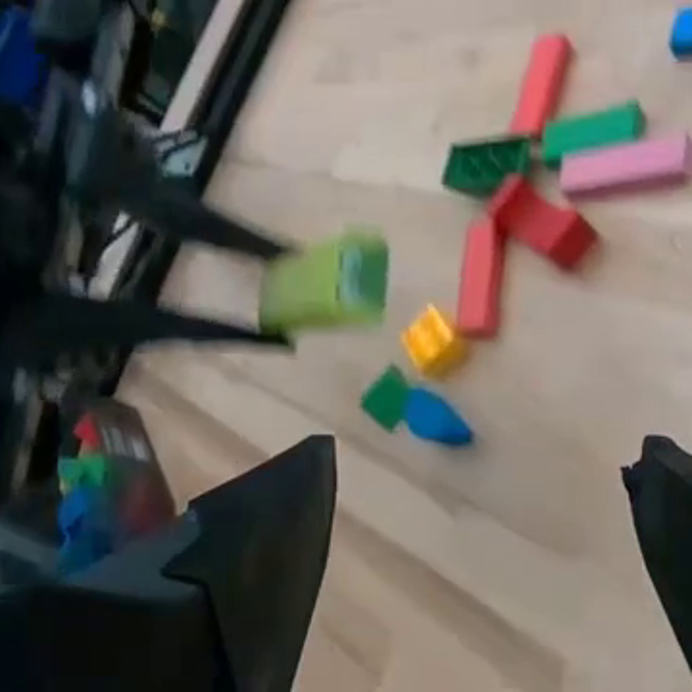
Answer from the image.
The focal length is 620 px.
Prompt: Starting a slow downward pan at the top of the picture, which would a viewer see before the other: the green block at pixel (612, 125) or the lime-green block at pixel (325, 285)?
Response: The green block

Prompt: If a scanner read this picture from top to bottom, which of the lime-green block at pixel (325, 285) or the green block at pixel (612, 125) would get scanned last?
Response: The lime-green block

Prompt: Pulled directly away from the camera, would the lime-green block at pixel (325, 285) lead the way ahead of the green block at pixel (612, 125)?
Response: No

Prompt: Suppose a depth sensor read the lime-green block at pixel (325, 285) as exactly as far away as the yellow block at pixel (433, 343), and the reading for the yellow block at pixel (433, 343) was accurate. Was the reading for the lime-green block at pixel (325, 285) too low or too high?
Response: Too high

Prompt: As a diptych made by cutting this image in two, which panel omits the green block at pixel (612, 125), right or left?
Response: Left

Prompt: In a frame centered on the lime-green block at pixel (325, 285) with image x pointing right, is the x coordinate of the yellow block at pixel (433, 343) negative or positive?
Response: Positive

